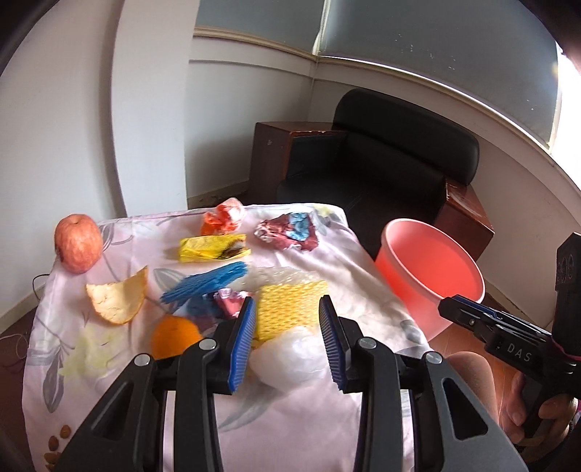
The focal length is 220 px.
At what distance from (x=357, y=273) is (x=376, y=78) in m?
1.28

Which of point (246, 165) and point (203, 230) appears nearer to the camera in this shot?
point (203, 230)

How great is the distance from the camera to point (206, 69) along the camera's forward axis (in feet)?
2.46

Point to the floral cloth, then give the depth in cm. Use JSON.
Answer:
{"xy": [327, 418], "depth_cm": 16.0}

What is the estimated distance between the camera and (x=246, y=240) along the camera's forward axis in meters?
0.33

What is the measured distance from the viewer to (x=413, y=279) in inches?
10.50

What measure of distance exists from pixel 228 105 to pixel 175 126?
46.6cm

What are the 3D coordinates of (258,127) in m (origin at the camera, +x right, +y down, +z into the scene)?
(-0.118, -0.463, 0.781)

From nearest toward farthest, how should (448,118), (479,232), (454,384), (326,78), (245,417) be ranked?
(454,384) < (245,417) < (479,232) < (448,118) < (326,78)

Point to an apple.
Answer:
[77, 242]

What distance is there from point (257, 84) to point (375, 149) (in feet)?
2.42

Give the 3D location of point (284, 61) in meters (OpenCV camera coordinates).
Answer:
(-0.027, -1.080, 0.977)

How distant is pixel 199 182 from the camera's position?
45.52 inches

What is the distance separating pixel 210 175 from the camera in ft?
3.88

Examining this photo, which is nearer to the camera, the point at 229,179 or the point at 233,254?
the point at 233,254

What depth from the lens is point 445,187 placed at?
620 millimetres

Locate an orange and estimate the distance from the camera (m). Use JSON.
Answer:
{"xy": [174, 336], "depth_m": 0.172}

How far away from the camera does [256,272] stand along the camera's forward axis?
238 mm

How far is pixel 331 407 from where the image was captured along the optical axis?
6.65 inches

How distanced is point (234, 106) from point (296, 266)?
109.0 cm
